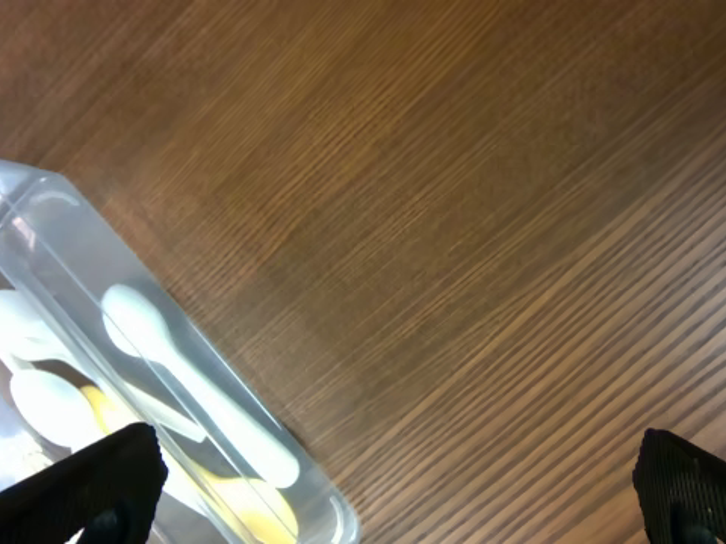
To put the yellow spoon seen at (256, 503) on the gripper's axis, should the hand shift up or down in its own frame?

You'd move down.

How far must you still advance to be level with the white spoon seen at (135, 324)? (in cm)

Approx. 17 centimeters.

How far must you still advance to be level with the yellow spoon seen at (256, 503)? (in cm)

Approx. 12 centimeters.

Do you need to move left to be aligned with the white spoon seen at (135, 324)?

Yes

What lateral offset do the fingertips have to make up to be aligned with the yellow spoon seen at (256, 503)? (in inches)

Best guess: 3 inches to the left.

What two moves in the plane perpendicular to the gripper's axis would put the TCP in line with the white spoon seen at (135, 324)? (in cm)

It's 15 centimeters to the left and 7 centimeters down in the gripper's frame.

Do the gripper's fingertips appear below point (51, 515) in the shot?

No.

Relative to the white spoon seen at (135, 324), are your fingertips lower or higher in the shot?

The fingertips are lower in the shot.

